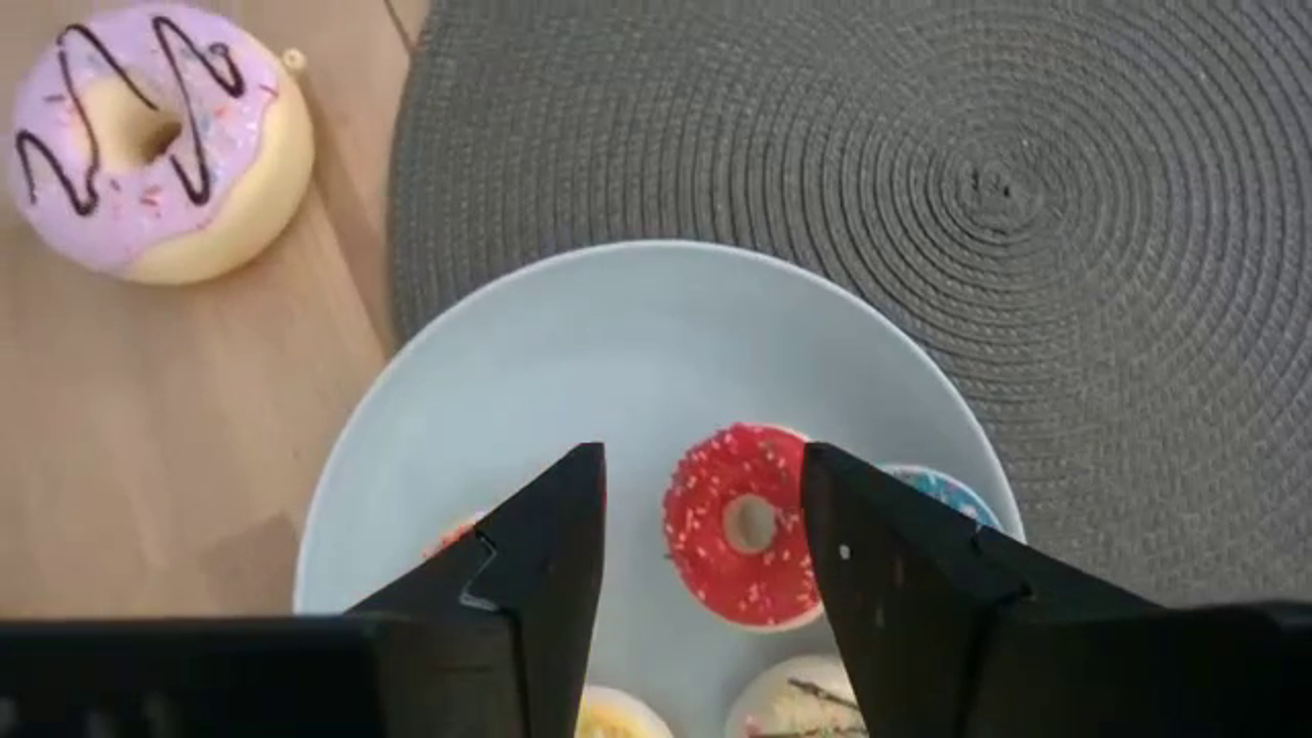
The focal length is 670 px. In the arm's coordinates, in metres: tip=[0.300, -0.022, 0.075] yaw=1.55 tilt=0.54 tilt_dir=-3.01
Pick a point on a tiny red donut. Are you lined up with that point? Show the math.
Tiny red donut: pixel (741, 521)
Where the gripper would land: (715, 483)
Error right in the picture ≈ 0.006 m
Error up in the picture ≈ -0.008 m
Picture right, in the arm's axes = (cos(yaw), sin(yaw)) = (cos(1.55), sin(1.55)) = (0.021, 1.000)
Picture up, in the arm's axes = (-sin(yaw), cos(yaw)) = (-1.000, 0.021)
Move = error right × picture right + error up × picture up = 0.006 × (0.021, 1.000) + (-0.008) × (-1.000, 0.021) = (0.008, 0.006) m
Target = tip + move = (0.300, -0.022) + (0.008, 0.006) = (0.308, -0.016) m
Distance to move = √(0.008² + 0.006²) = 0.010 m
Lined up (within 0.02 m)? 0.010 < 0.02, so yes
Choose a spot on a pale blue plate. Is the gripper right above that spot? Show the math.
Pale blue plate: pixel (616, 351)
Where the gripper would land: (715, 483)
Error right in the picture ≈ -0.028 m
Error up in the picture ≈ 0.038 m
Picture right, in the arm's axes = (cos(yaw), sin(yaw)) = (cos(1.55), sin(1.55)) = (0.021, 1.000)
Picture up, in the arm's axes = (-sin(yaw), cos(yaw)) = (-1.000, 0.021)
Move = error right × picture right + error up × picture up = -0.028 × (0.021, 1.000) + 0.038 × (-1.000, 0.021) = (-0.039, -0.027) m
Target = tip + move = (0.300, -0.022) + (-0.039, -0.027) = (0.261, -0.049) m
Distance to move = √((-0.039)² + (-0.027)²) = 0.047 m
Lined up (within 0.02 m)? 0.047 ≥ 0.02, so no
